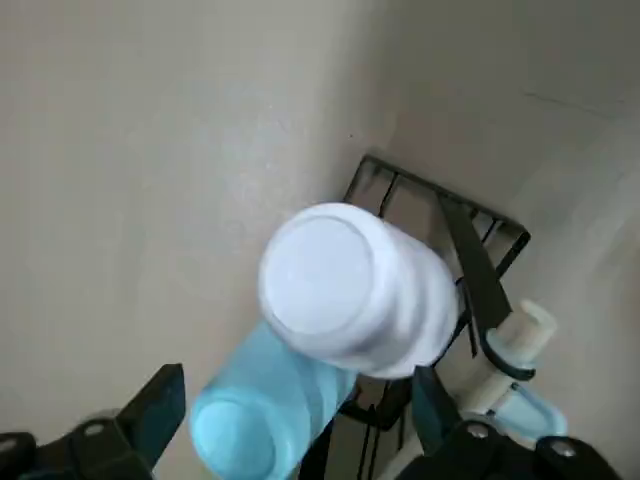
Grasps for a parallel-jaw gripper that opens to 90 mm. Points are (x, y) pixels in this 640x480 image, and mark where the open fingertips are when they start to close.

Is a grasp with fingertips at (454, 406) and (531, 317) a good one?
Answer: No

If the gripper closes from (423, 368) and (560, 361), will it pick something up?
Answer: Yes

